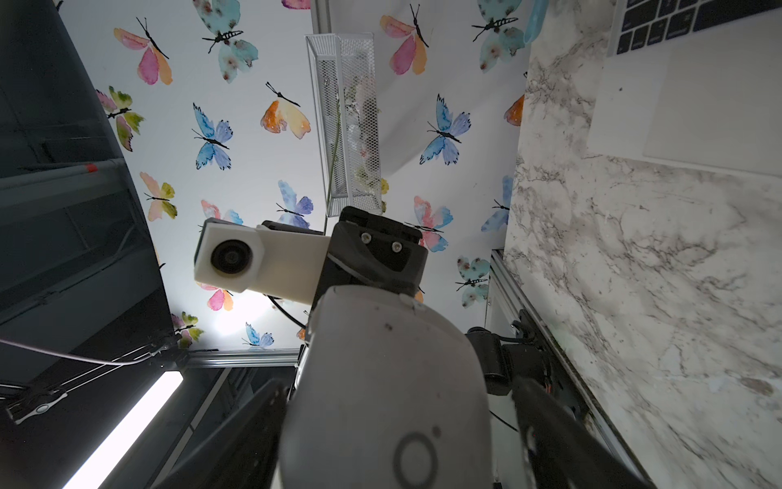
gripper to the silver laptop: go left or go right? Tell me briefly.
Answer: My answer: right.
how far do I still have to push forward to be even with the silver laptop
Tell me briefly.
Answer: Looks like 18.1cm.
